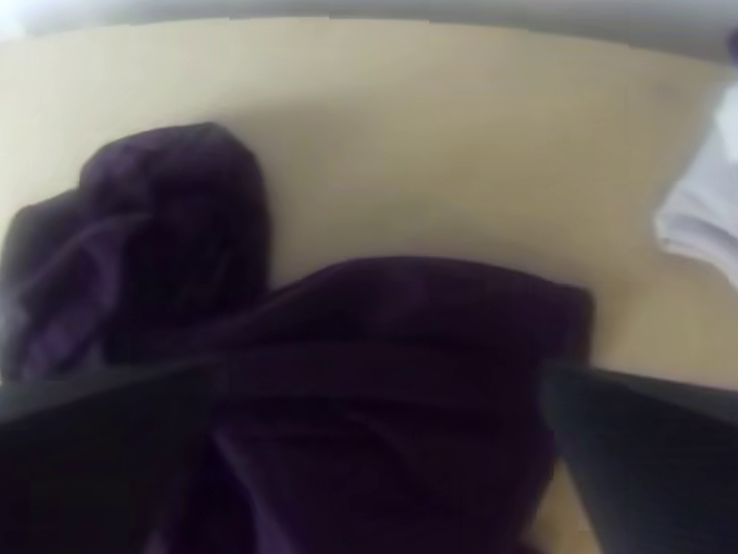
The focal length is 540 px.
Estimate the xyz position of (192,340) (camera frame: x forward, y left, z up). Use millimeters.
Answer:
(296, 101, -38)

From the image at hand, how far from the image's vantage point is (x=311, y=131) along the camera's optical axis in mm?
386

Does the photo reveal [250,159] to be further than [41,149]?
No

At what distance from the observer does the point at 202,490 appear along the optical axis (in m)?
0.258

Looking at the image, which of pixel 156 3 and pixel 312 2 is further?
pixel 156 3

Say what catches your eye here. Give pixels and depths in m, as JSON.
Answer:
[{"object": "dark shirt", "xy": [347, 489], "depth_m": 0.241}]

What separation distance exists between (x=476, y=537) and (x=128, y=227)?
0.259m

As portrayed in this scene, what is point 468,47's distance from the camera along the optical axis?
388 millimetres

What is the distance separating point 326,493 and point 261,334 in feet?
0.306

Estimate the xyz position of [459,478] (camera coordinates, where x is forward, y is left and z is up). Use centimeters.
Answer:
(24.2, -4.3, -9.7)

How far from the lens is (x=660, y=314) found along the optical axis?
271mm

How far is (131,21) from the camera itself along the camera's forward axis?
0.861 m

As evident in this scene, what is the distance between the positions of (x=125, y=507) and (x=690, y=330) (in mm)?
288

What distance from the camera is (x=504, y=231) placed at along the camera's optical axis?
1.037 ft

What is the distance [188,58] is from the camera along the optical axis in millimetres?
469

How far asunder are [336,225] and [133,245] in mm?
130

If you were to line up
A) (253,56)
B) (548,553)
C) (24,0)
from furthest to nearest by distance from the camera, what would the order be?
(24,0) > (253,56) > (548,553)

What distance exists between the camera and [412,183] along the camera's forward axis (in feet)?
1.135
